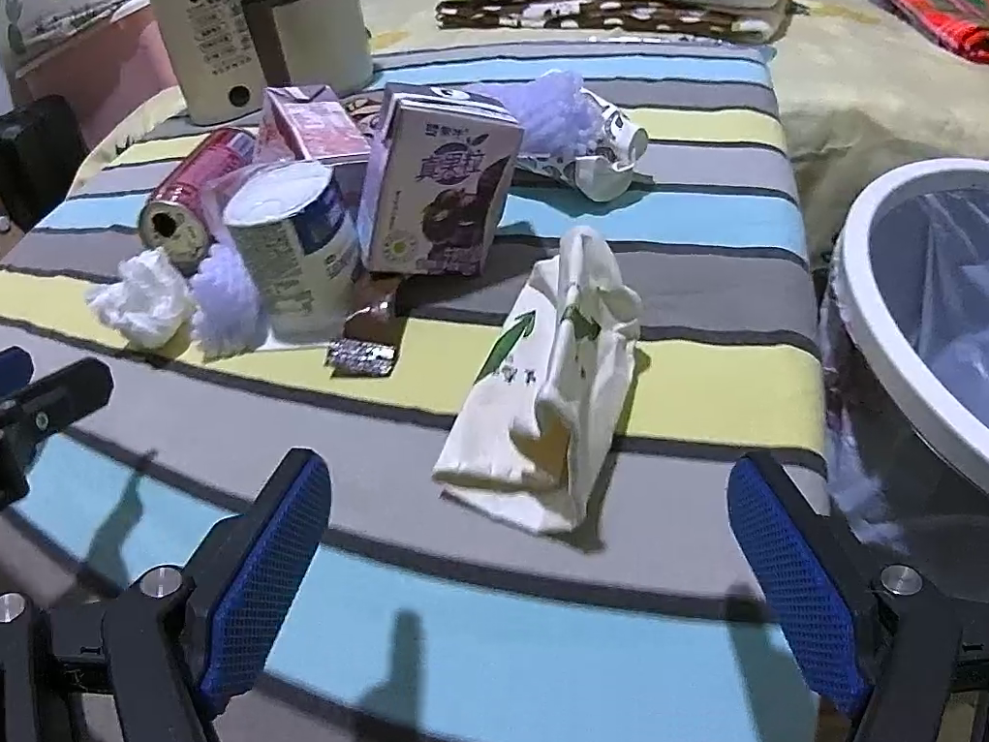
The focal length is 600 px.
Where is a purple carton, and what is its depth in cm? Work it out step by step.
Position in the image: (438, 186)
Edge pixels: (368, 173), (504, 204)
Size in the image = √((504 - 368)² + (204 - 173)²) = 139 px
True size ≈ 5.6 cm
Depth = focal length · true size / size in the image = 600 · 5.6 / 139 = 24.2 cm
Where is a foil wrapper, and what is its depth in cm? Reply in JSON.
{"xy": [360, 357], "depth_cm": 22.2}
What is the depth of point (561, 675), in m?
0.130
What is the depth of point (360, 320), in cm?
22.9
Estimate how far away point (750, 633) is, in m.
0.130
